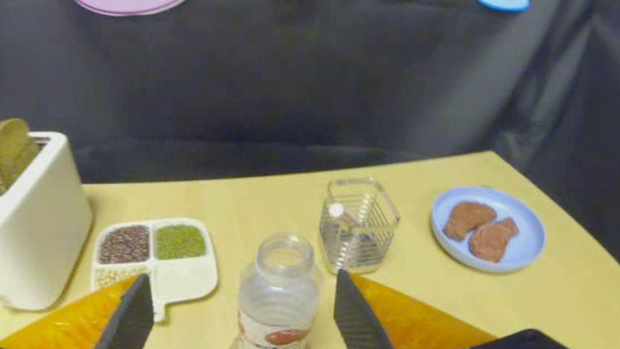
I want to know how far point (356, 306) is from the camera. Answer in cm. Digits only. 12.6
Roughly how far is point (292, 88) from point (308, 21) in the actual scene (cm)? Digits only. 14.4
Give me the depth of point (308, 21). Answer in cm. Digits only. 58.7
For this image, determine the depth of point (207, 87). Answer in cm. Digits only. 61.1
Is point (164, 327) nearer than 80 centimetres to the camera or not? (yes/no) Yes
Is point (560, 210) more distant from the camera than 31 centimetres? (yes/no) Yes
